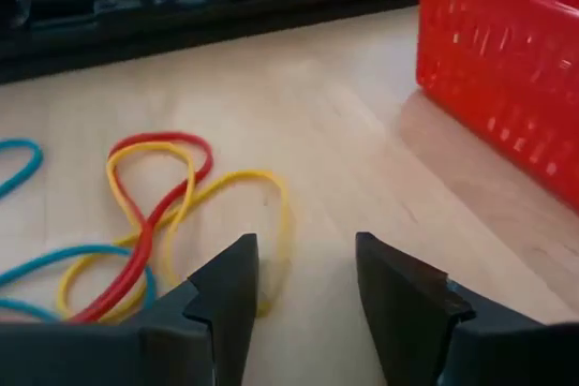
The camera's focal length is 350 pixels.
Q1. To center the gripper on the red basket located at <516, 55>, go left or right?
A1. Right.

Q2. Give me the depth of the red basket located at <516, 55>. I need it in metres.
A2. 0.127 metres.

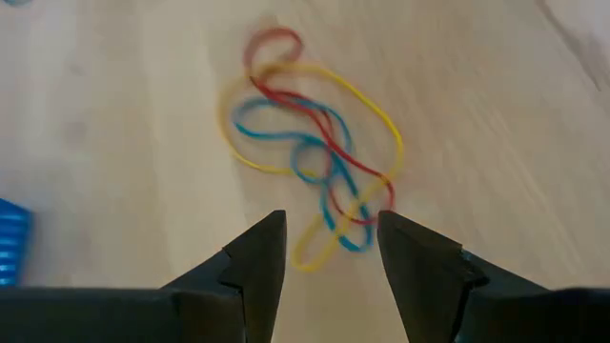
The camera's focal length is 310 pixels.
Q3. To center the gripper on the blue basket located at <15, 215>, go left or right?
A3. Left.

Q4. Give me the depth of the blue basket located at <15, 215>. I need it in metres.
A4. 0.178 metres.

